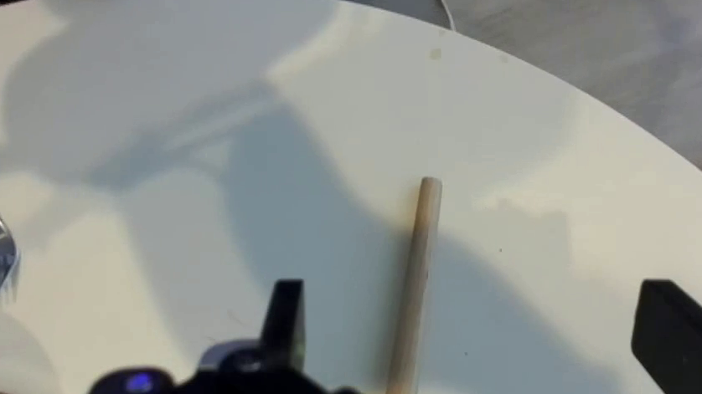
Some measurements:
### What's the range from the camera to the point at (591, 89)?
1236 millimeters

### Which one is farther, camera-wise: the point at (14, 222) or the handle at pixel (417, 291)?
The point at (14, 222)

### 500 millimeters — is the point at (487, 263) closer than that to the camera? True or false?
True

### At what distance from the camera does the point at (521, 272) appear?
356 millimeters

